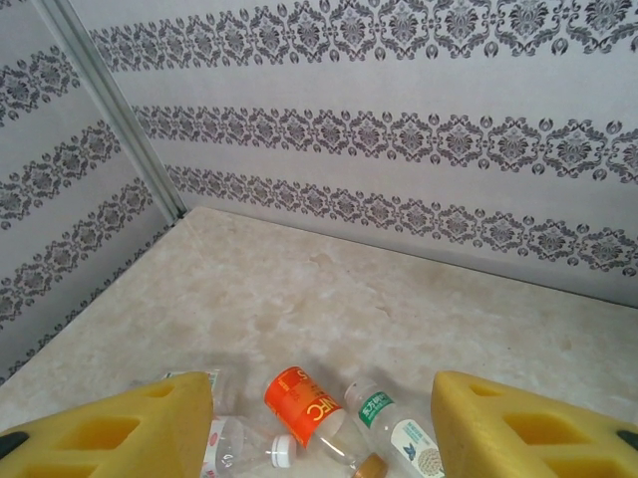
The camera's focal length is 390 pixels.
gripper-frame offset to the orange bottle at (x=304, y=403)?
left 1.6 centimeters, then down 27.0 centimeters, then forward 23.9 centimeters

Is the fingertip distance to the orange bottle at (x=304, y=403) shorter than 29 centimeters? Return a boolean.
false

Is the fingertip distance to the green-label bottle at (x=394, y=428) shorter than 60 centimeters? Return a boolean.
true

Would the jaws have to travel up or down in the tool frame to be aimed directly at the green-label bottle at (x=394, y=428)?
down

